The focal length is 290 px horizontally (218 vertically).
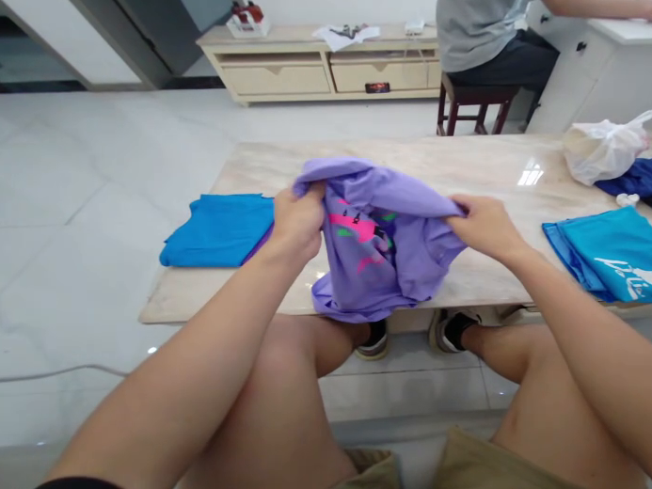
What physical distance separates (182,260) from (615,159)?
0.99 metres

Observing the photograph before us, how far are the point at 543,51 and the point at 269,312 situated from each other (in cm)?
145.3

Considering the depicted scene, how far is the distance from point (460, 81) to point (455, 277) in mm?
1085

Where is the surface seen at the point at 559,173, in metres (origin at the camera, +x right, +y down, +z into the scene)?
(0.615, -0.257, 0.645)

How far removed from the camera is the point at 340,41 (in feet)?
5.21

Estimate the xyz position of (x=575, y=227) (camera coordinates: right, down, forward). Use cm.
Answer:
(51.6, -4.7, 49.7)

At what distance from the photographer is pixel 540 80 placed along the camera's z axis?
0.97 m

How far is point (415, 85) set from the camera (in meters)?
1.73

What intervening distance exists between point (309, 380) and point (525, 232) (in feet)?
1.80

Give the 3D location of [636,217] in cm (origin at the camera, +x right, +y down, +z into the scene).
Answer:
(63.0, -7.4, 45.0)

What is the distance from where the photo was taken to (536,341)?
327mm

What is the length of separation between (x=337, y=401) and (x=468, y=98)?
149.9cm

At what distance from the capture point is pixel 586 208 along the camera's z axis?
563 millimetres

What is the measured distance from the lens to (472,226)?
31.8 cm

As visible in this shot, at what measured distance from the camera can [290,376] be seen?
0.33 m

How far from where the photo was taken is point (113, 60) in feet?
7.97

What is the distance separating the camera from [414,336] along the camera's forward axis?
50.70 inches
